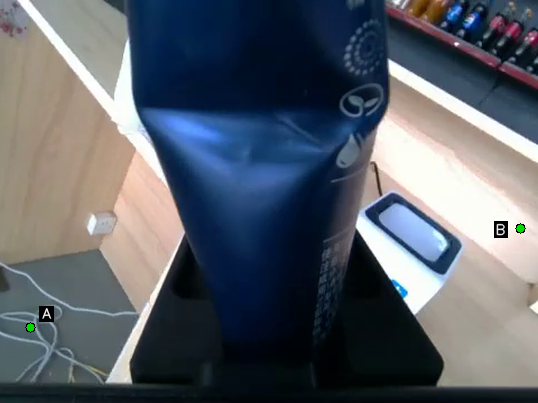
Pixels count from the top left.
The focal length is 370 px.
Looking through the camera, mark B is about 61.5 centimeters away.
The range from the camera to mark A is 111.4 centimeters.
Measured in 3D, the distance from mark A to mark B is 131.2 centimeters.
